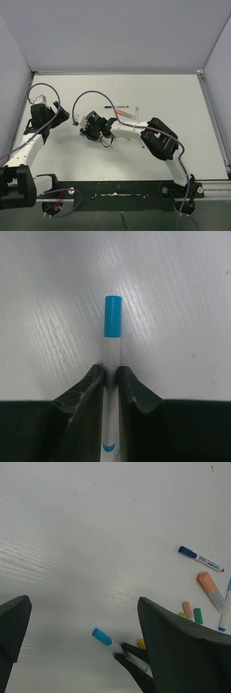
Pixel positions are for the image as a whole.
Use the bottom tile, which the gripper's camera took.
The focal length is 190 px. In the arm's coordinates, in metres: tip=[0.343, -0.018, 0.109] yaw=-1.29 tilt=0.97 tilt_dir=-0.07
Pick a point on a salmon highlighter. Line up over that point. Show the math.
Salmon highlighter: pixel (211, 588)
Where the gripper would land: (50, 591)
Offset right in the image: about 0.316 m
Offset up in the image: about -0.002 m
Image right, in the arm's axes = (cos(yaw), sin(yaw)) = (cos(-1.29), sin(-1.29)) = (0.277, -0.961)
Image up, in the arm's axes = (-sin(yaw), cos(yaw)) = (0.961, 0.277)
Move = offset right * image right + offset up * image up = 0.316 * (0.277, -0.961) + (-0.002) * (0.961, 0.277) = (0.086, -0.304) m
Target = tip + move = (0.343, -0.018) + (0.086, -0.304) = (0.429, -0.322) m
Distance to move = sqrt(0.086^2 + (-0.304)^2) = 0.316 m
Already lined up (within 0.02 m)? 0.316 >= 0.02, so no
